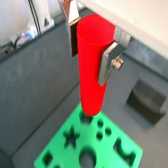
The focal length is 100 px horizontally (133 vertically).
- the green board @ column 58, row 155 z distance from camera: 11.9 inches
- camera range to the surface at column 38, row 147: 14.2 inches
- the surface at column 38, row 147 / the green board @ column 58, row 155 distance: 4.0 inches
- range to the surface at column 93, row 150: 12.4 inches
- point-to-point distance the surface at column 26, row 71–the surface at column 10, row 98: 3.3 inches
